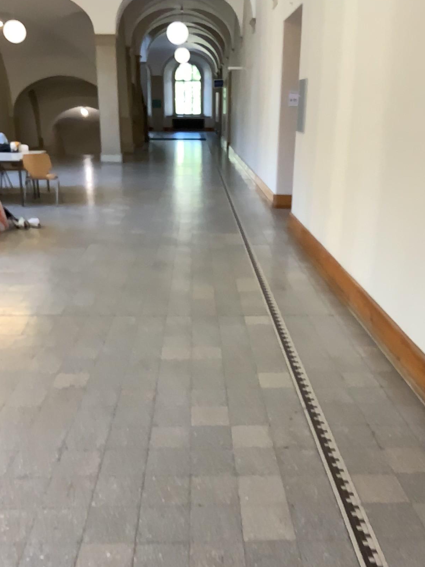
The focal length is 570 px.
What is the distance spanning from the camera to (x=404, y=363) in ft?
11.0

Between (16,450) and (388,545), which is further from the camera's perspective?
(16,450)

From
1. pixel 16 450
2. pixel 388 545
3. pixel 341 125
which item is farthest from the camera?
pixel 341 125

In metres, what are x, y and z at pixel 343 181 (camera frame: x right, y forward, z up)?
(1.11, 4.81, 0.86)

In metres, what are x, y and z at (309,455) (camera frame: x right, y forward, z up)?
(0.45, 2.61, -0.80)

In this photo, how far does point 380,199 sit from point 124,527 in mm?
2742

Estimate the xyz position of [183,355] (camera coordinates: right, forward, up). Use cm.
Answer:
(-19, 364, -47)

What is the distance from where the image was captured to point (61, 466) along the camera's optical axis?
250cm

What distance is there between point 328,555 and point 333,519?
8.0 inches

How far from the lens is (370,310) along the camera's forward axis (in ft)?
13.4

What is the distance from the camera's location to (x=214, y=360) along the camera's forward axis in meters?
3.58

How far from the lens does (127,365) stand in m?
3.48

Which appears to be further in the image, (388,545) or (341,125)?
(341,125)

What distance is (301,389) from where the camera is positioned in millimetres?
3229

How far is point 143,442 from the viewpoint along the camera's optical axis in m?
2.70

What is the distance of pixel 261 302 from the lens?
4608 millimetres

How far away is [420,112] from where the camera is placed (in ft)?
10.5

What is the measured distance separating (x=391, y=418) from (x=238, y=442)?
0.83 meters

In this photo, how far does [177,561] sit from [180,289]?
10.1ft

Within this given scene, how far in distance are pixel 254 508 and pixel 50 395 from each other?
1.40 metres

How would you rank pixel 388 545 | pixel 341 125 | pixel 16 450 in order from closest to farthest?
1. pixel 388 545
2. pixel 16 450
3. pixel 341 125

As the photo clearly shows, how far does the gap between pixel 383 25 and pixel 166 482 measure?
3.28 meters
